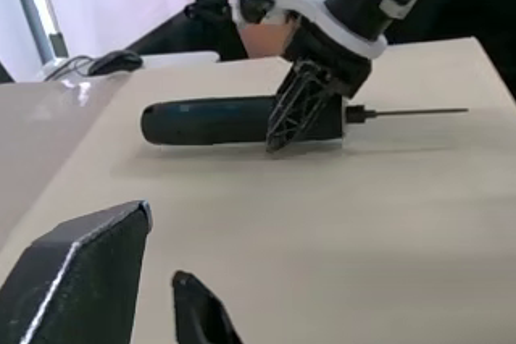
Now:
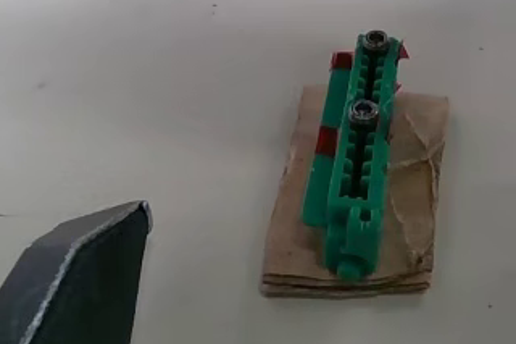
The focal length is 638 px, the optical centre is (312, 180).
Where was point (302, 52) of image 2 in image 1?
out of view
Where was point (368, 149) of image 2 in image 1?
out of view
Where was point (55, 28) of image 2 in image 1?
out of view
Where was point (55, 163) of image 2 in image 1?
out of view
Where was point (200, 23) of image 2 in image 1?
out of view
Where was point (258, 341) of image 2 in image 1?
out of view
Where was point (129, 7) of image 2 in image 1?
out of view
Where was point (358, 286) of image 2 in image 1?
out of view
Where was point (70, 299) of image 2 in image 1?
on the gripper
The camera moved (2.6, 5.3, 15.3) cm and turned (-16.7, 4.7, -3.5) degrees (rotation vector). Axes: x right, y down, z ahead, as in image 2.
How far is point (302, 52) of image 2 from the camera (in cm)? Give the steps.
In image 1: out of view, so can't triangulate
Depth by eye ~ 14.1 cm
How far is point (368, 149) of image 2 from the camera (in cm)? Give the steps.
In image 1: out of view, so can't triangulate
Depth by eye ~ 10.1 cm
